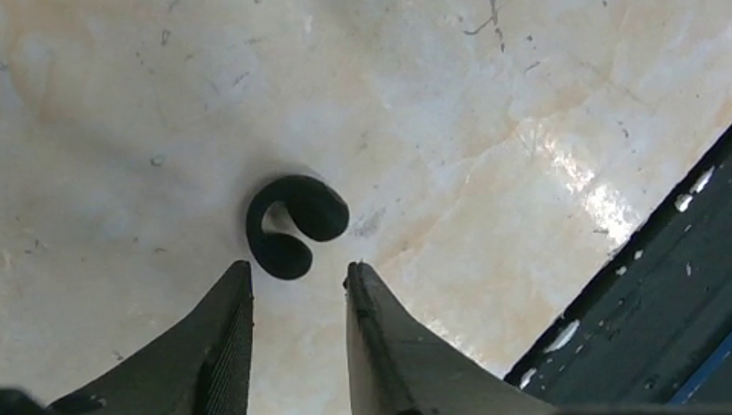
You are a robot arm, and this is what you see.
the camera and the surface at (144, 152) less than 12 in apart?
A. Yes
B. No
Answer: A
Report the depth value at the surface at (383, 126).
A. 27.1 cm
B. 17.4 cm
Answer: B
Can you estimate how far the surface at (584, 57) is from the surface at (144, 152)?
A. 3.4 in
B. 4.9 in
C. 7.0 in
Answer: B
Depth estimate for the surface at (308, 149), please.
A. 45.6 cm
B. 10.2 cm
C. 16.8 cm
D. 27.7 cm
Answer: C
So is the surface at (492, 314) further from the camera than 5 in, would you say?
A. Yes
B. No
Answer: A
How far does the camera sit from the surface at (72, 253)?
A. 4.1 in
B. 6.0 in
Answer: B
